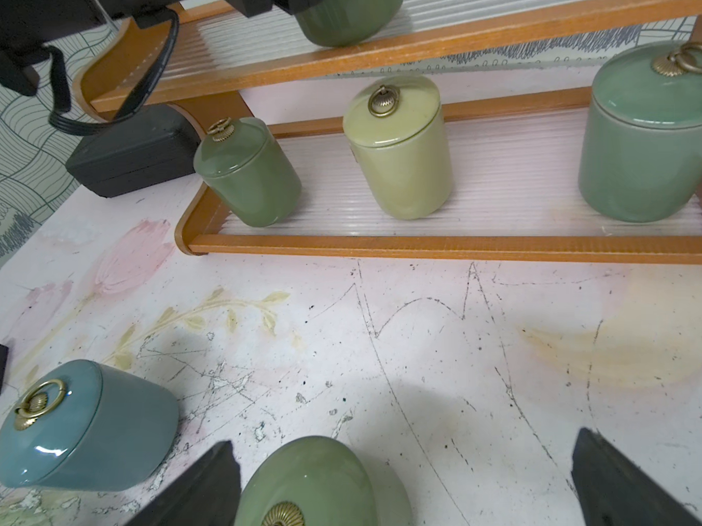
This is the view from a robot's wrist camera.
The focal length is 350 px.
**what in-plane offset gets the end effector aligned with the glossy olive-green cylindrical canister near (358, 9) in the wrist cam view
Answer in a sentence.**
The end effector points straight at the glossy olive-green cylindrical canister near (358, 9) after shifting 2.9 centimetres left and 12.0 centimetres up.

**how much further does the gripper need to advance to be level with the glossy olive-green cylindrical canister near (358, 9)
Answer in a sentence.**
Along where the gripper points, the separation between its tips and the glossy olive-green cylindrical canister near (358, 9) is 18.8 centimetres.

